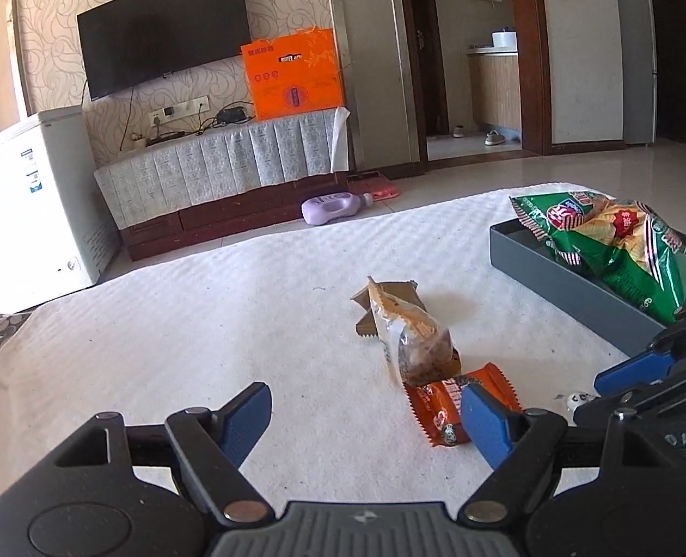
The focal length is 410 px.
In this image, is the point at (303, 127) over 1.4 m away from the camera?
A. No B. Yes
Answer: B
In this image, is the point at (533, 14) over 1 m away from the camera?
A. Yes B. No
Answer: A
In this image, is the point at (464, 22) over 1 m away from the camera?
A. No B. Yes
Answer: B
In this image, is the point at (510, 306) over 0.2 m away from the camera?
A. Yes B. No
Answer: A
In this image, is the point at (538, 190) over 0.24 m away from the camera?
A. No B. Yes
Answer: B
